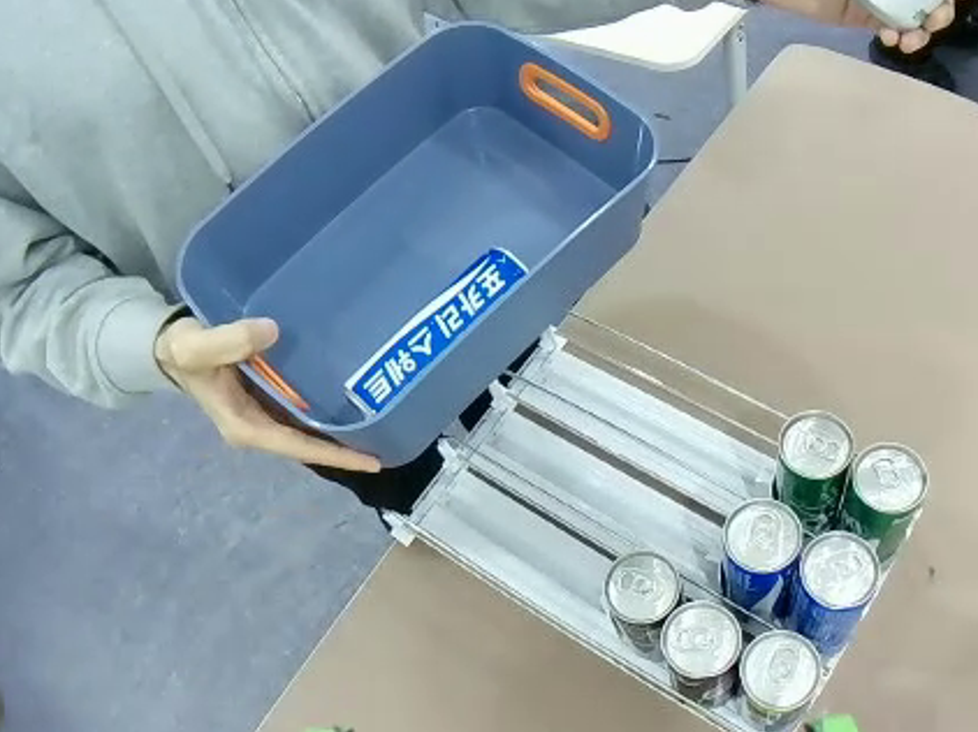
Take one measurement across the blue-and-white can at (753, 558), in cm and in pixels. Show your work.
True size ~ 4.6 cm
Opposite edges: (724, 557), (796, 560)
Apparent size = sqrt((796 - 724)**2 + (560 - 557)**2) = 72 px
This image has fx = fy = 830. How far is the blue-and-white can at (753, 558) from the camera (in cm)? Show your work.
Distance = focal length * true size / apparent size = 830 * 4.6 / 72 = 53.0 cm
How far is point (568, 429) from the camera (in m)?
0.741
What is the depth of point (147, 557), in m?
1.816
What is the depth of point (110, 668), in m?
1.703
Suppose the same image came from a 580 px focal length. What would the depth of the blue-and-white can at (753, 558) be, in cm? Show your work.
Distance = focal length * true size / apparent size = 580 * 4.6 / 72 = 37.1 cm
